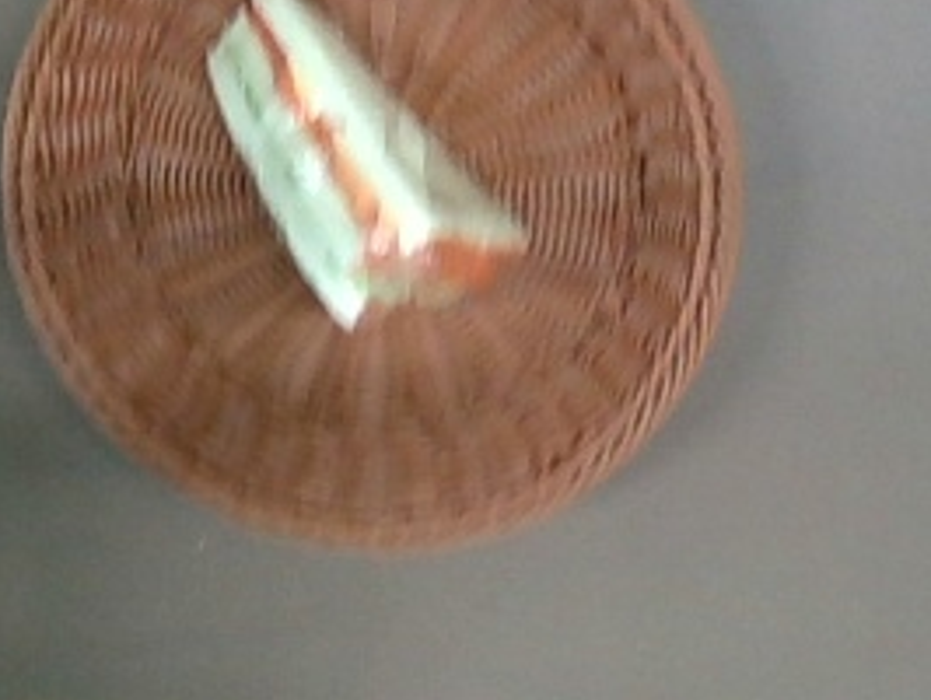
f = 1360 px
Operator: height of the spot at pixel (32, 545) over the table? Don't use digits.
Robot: zero centimetres
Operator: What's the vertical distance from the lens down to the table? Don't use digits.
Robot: fifty-eight centimetres
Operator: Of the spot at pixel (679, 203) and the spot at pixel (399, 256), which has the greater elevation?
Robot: the spot at pixel (399, 256)
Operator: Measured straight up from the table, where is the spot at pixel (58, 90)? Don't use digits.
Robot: four centimetres
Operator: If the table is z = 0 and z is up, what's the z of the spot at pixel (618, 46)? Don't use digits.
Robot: two centimetres
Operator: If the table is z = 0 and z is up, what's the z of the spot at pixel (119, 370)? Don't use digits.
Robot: four centimetres
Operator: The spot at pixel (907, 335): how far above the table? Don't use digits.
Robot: zero centimetres
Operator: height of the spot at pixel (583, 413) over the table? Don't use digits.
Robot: three centimetres
